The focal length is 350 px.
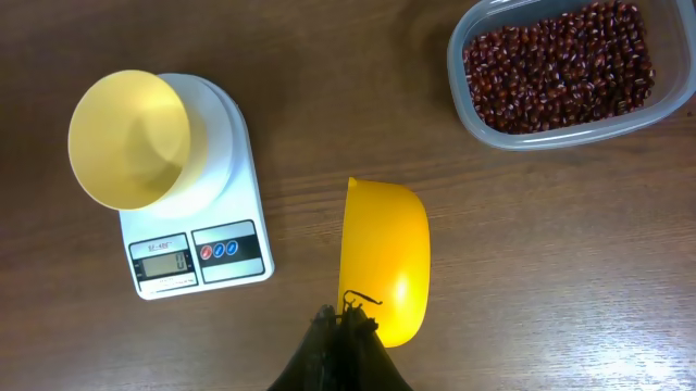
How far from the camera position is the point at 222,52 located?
37.9cm

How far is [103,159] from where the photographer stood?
329 millimetres

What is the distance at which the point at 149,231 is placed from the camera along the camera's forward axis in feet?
1.182

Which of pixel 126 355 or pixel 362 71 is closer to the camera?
pixel 362 71

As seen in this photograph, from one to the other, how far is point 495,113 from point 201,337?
35.9cm

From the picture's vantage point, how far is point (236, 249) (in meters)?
0.347

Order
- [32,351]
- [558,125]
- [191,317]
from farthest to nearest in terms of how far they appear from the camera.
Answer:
1. [32,351]
2. [191,317]
3. [558,125]

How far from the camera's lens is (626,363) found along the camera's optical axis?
30.3cm

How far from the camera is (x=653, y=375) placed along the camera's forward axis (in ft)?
0.982

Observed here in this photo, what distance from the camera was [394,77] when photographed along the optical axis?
0.346 meters

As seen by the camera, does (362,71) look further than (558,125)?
Yes

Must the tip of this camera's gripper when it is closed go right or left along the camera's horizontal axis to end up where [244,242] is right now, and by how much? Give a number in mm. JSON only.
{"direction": "left", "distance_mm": 98}

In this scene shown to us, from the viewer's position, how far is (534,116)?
28.0 centimetres

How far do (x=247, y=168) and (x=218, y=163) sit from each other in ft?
0.090

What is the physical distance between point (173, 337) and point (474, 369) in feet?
1.013

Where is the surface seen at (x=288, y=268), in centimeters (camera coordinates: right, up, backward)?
(-5.7, -7.5, -35.7)

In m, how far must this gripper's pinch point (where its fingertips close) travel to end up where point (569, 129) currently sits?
0.236

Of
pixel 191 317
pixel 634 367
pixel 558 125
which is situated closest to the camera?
pixel 558 125

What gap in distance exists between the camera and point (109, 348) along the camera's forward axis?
15.37 inches

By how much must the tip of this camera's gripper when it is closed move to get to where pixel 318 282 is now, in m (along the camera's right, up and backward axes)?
(-0.027, -0.053, -0.257)

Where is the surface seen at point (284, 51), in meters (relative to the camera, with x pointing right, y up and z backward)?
(-0.063, 0.150, -0.367)

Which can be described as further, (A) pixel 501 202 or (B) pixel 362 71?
(B) pixel 362 71

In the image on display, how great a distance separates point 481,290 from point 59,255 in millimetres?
465

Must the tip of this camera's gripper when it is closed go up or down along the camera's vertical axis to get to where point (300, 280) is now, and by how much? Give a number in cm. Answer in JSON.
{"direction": "down", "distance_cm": 5.1}

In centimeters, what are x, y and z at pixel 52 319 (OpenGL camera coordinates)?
(-33.8, -14.5, -40.4)

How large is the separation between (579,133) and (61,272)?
53.4 centimetres

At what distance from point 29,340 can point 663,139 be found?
2.258 feet
